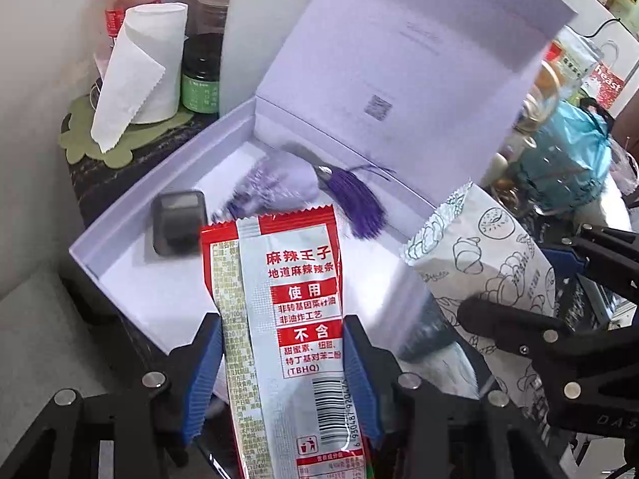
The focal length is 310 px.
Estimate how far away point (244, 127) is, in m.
0.326
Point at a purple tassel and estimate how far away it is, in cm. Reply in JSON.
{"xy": [360, 205], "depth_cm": 31.7}
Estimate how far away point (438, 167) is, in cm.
27.2
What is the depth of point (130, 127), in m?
0.334
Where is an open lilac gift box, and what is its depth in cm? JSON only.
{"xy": [124, 234], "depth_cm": 25.2}
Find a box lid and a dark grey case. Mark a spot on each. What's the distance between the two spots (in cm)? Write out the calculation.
Box lid: at (411, 61), depth ≈ 25.1 cm
Dark grey case: at (178, 223), depth ≈ 25.5 cm
Difference in the image plane ≈ 26.9 cm
Depth difference = 25.5 − 25.1 = 0.4 cm
Straight-line distance = √(difference in the image plane² + depth difference²) = √(26.9² + 0.4²) = 26.9 cm
